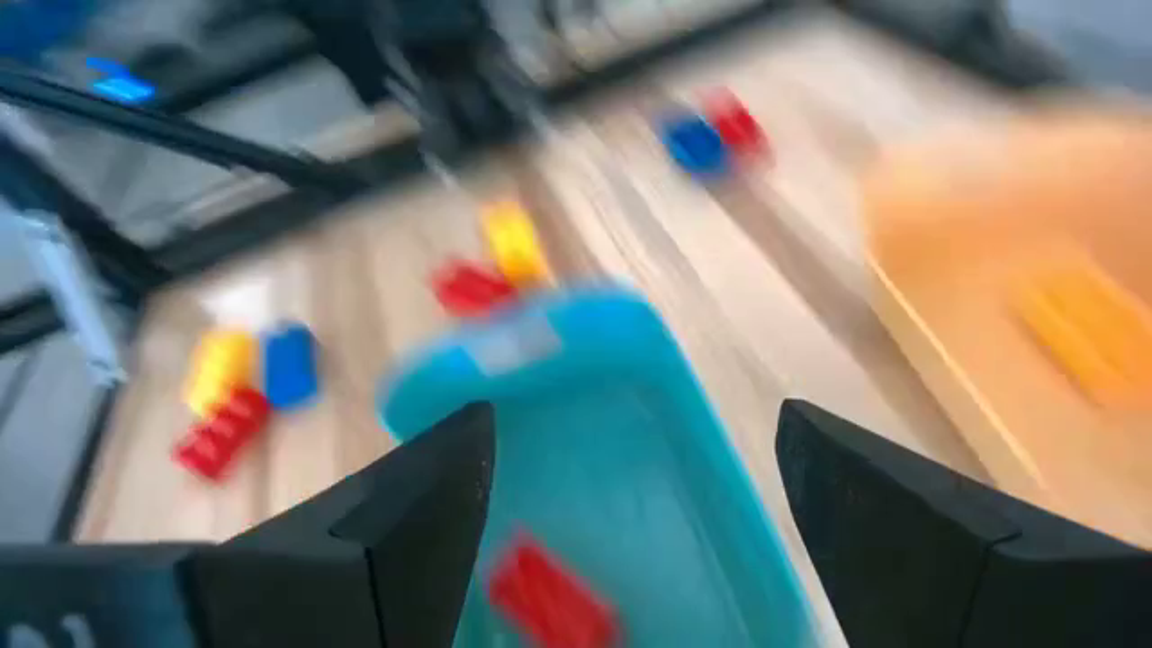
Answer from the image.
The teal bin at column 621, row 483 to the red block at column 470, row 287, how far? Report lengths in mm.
184 mm

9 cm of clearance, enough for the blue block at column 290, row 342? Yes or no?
Yes

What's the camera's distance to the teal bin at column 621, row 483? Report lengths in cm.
30.6 cm

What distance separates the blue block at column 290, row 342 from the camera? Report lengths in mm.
423 mm

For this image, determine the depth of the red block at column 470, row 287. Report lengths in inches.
16.3 in

